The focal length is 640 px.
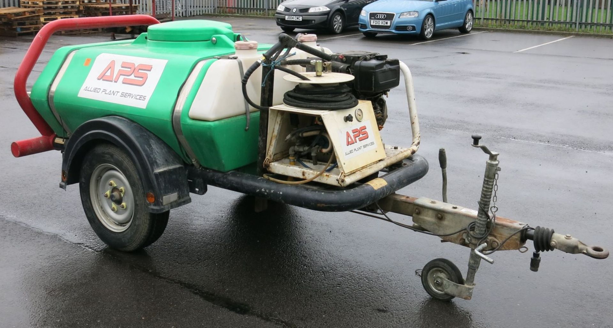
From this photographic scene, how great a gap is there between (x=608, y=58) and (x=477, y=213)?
12.4 m

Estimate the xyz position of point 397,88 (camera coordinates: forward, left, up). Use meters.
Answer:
(10.90, -1.54, 1.28)

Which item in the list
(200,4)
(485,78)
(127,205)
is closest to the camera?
(127,205)

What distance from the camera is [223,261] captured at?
15.3 feet

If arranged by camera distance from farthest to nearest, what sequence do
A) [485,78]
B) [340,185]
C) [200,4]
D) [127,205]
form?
[200,4]
[485,78]
[127,205]
[340,185]

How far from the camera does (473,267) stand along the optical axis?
3836 millimetres

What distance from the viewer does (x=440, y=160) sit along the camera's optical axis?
14.0 ft

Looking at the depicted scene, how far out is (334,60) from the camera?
14.1 feet

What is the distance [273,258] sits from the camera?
470 centimetres

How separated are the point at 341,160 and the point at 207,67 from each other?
106cm

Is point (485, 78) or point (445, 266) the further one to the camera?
point (485, 78)

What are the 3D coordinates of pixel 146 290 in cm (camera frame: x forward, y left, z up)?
(421, 105, -82)

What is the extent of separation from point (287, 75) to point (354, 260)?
1.44 m

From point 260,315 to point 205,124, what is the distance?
122 centimetres

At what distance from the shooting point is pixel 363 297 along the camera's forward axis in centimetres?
414

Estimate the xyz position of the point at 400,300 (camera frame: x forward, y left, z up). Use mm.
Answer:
(4105, -600, -866)

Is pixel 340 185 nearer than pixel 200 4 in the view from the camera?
Yes

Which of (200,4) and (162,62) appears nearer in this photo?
(162,62)

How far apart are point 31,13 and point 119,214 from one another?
16.6m

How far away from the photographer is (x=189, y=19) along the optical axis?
26.1m

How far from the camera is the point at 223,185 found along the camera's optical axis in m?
4.27

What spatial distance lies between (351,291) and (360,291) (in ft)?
0.19

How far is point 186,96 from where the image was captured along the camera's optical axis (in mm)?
4109
